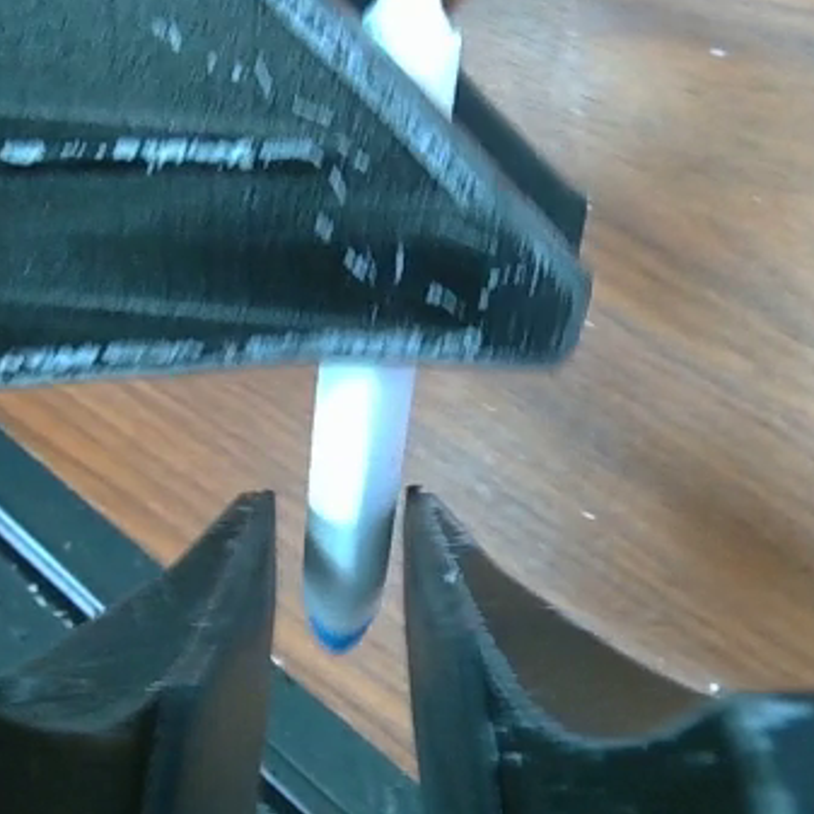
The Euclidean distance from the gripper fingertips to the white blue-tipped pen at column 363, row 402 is 4 centimetres.
